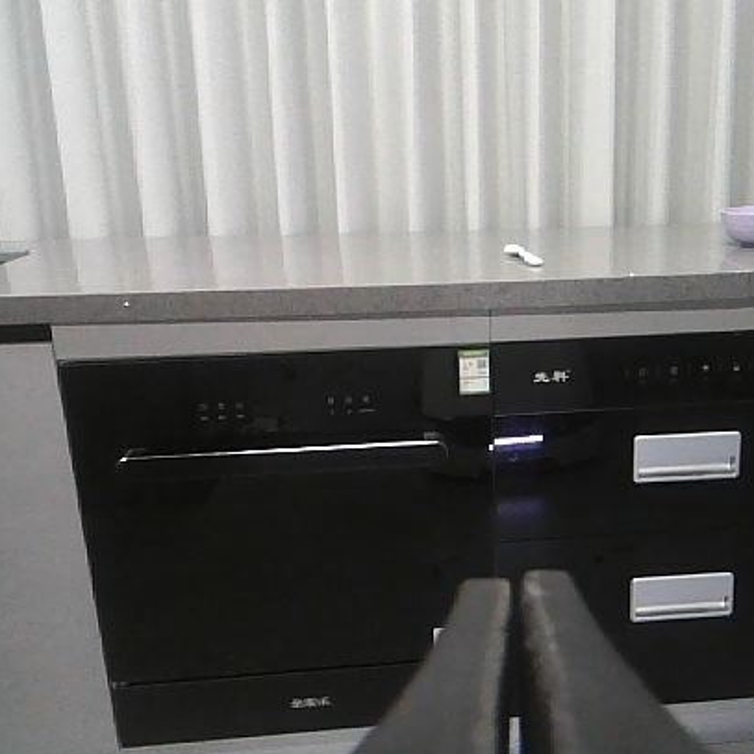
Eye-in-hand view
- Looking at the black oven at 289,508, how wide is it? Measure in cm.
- It's about 56.9 cm across.
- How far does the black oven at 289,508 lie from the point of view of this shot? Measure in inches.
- About 52.3 in from the camera.
